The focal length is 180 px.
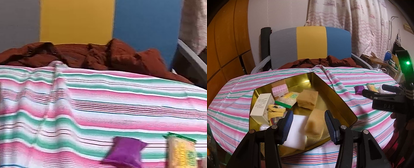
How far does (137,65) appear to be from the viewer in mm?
525

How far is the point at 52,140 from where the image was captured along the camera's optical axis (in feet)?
0.837

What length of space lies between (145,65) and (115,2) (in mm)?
520

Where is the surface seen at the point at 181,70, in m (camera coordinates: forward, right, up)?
(1.014, 0.466, 0.099)

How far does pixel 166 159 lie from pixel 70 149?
0.160 metres

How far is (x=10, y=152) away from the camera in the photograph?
0.709 feet

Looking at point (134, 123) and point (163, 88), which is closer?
point (134, 123)

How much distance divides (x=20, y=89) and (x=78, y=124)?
16.3cm

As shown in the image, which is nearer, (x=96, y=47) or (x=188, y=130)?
(x=188, y=130)

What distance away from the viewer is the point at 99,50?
2.732 ft

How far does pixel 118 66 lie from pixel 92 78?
231 mm

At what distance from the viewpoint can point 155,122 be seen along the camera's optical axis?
33.9cm

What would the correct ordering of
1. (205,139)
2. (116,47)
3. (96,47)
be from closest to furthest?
1. (205,139)
2. (116,47)
3. (96,47)

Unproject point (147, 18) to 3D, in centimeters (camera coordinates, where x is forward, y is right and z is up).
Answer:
(90.3, 24.2, 35.0)

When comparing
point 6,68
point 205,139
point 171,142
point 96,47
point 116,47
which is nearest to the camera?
point 171,142

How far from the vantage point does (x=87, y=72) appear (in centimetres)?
46.0

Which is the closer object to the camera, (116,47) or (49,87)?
(49,87)

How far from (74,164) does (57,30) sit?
0.815 meters

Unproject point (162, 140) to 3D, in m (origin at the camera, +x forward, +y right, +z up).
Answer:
(0.304, 0.109, -0.095)

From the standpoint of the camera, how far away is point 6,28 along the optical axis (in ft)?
2.921

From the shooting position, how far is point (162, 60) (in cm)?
50.9

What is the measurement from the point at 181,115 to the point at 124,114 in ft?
0.456

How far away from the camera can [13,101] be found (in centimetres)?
32.8
